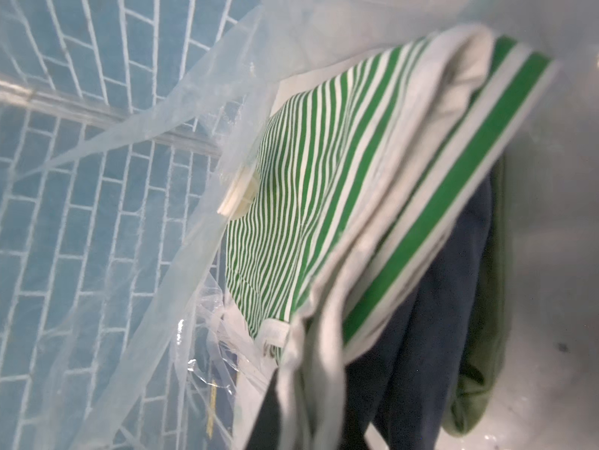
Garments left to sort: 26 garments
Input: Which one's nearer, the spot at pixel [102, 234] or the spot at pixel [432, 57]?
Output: the spot at pixel [432, 57]
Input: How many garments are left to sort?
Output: There are 26 garments left to sort.
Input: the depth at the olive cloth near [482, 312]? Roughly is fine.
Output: approx. 11 centimeters
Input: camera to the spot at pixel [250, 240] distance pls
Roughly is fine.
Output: approx. 22 centimeters
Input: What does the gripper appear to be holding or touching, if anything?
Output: Green and white striped fabric
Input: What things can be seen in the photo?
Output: Fabric items, clear plastic, a tiled surface, a metal bar
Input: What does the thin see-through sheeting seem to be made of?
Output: It seems to be made of clear plastic film.
